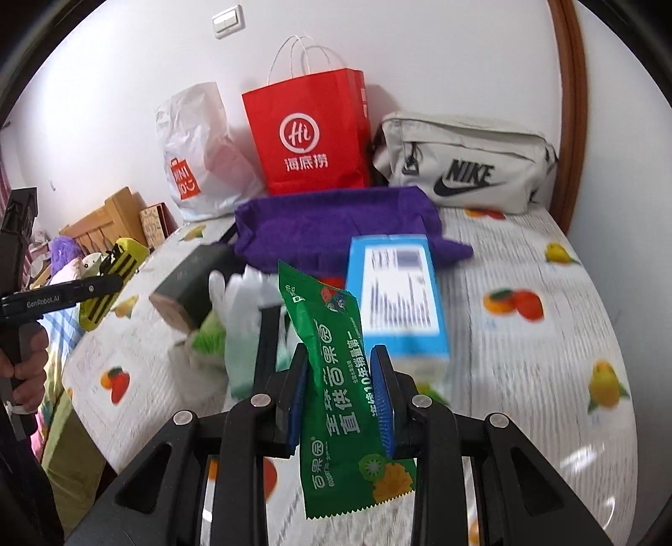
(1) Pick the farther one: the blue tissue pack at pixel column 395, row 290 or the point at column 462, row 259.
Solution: the point at column 462, row 259
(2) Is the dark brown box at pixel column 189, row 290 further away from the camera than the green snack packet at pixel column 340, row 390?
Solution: yes
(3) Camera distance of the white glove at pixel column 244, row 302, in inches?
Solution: about 10.7 in
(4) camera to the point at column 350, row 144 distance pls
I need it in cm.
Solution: about 43.8 cm
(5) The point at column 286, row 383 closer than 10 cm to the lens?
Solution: yes
